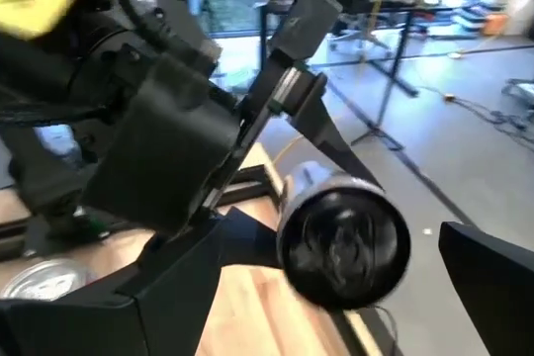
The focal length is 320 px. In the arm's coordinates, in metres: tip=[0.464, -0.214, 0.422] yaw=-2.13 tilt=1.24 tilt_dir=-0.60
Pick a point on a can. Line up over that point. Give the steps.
Can: pixel (58, 276)
Going straight down, the gripper lands at: (323, 298)
Error right in the picture ≈ -0.190 m
Error up in the picture ≈ 0.068 m
Picture right, in the arm's axes = (cos(yaw), sin(yaw)) = (cos(-2.13), sin(-2.13)) = (-0.531, -0.848)
Picture up, in the arm's axes = (-sin(yaw), cos(yaw)) = (0.848, -0.531)
Move = error right × picture right + error up × picture up = -0.190 × (-0.531, -0.848) + 0.068 × (0.848, -0.531) = (0.159, 0.125) m
New position = tip + move = (0.464, -0.214) + (0.159, 0.125) = (0.623, -0.089) m
Length of the move = √(0.159² + 0.125²) = 0.202 m
Already lined up (within 0.02 m)? 0.202 ≥ 0.02, so no
